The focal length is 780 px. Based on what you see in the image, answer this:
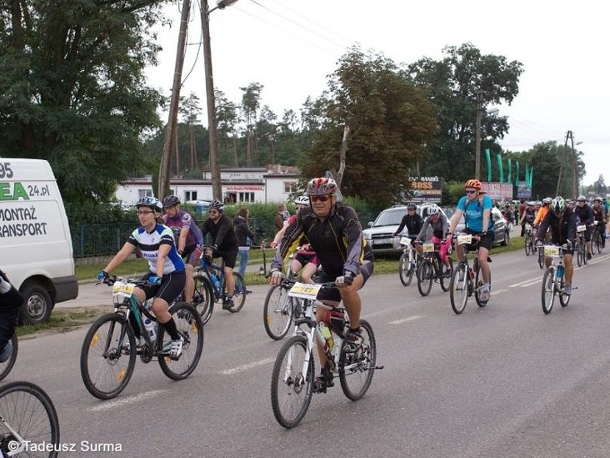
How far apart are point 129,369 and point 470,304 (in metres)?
7.76

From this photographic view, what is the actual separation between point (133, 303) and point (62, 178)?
1833 cm

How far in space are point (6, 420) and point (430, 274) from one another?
38.4ft

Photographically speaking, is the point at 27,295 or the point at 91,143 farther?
the point at 91,143

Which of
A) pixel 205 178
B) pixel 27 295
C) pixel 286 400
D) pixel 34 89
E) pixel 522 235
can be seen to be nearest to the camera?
pixel 286 400

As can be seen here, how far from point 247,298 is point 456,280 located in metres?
4.61

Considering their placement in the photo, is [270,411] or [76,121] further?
[76,121]

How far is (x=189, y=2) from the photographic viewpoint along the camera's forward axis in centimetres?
2077

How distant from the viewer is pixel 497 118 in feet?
261

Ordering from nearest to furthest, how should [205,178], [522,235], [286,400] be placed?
[286,400]
[522,235]
[205,178]

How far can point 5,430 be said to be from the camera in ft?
14.2

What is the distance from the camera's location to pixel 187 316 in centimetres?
777

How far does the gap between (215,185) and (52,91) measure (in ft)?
25.6

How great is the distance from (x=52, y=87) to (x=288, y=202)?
16.2 m

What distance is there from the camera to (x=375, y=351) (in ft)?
22.9

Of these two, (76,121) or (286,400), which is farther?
(76,121)

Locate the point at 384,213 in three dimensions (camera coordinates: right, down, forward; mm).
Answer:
(2651, -499, 26060)

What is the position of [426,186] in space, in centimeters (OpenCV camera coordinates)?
(810, -284, 5224)

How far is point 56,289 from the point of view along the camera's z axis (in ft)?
37.8

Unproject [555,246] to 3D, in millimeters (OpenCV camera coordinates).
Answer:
(3960, 277, 12337)

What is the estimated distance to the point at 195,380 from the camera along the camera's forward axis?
764cm

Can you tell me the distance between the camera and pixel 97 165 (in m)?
25.3

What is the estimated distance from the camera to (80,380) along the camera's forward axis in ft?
25.1
